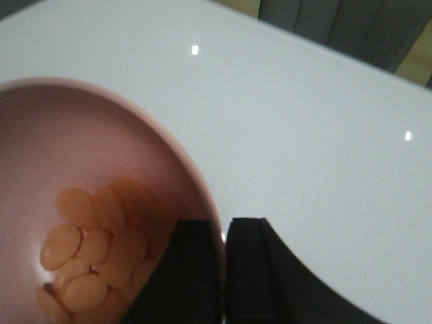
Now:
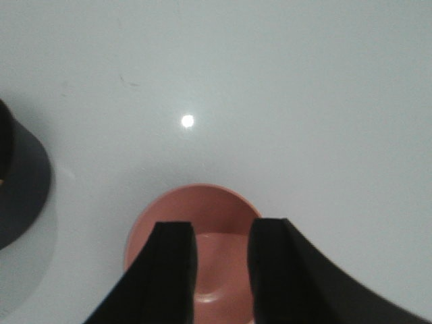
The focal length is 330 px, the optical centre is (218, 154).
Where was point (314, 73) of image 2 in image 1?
out of view
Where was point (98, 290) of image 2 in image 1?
out of view
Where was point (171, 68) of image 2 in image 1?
[364, 252]
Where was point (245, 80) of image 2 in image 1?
out of view
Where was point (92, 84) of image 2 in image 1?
hidden
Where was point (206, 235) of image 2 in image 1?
out of view
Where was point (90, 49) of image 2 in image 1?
[264, 194]
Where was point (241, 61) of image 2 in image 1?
out of view
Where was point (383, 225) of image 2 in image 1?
out of view
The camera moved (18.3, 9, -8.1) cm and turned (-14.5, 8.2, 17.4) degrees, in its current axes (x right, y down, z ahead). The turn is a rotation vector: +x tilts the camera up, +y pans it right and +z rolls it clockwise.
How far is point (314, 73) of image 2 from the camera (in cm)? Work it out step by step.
In image 1: out of view, so can't triangulate
Depth ≈ 46.7 cm
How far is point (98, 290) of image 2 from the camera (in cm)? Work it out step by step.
In image 1: out of view, so can't triangulate
Depth ≈ 34.8 cm
